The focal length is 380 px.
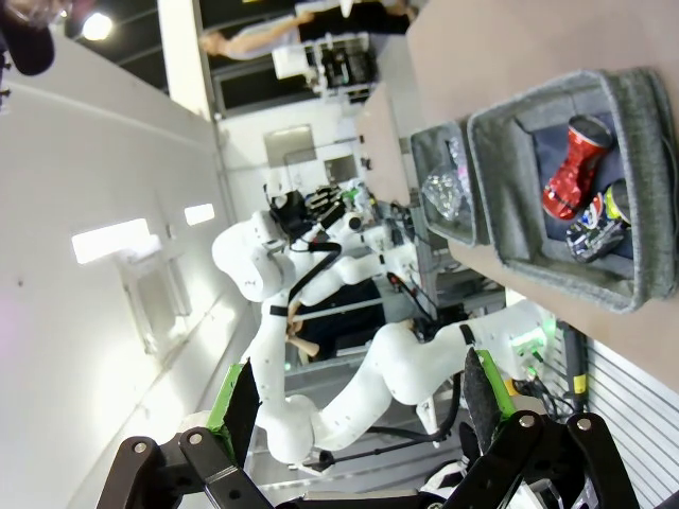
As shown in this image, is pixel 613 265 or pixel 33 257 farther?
pixel 33 257

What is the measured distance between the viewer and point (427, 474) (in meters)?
3.074

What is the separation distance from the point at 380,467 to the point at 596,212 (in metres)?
3.486

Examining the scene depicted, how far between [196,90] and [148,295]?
3.967m

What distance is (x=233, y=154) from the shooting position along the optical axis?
5.798 metres

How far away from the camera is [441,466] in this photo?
121.01 inches

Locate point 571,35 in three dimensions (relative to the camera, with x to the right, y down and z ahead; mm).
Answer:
(266, -259, 330)

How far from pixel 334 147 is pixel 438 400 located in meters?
4.761

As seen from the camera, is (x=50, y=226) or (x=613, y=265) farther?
(x=50, y=226)

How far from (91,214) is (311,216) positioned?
2117mm

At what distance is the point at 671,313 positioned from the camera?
0.935ft

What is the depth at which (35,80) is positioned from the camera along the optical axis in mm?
1610

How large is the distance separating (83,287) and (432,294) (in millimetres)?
1975

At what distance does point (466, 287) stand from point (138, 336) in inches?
85.26

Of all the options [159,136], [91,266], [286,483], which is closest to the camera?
[91,266]

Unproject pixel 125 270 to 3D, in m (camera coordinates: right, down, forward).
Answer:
(-1.513, 0.059, 2.493)

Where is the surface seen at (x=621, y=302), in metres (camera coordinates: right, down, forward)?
(0.265, 0.037, 0.294)

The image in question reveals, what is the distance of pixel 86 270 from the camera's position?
2.021m

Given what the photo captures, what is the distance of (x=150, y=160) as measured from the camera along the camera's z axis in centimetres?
325.6

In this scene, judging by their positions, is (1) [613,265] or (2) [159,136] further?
(2) [159,136]

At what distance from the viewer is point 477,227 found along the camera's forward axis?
602 mm

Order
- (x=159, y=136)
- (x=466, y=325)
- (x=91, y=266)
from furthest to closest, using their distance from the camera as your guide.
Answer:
(x=159, y=136), (x=91, y=266), (x=466, y=325)

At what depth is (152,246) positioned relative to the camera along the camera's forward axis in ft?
9.833
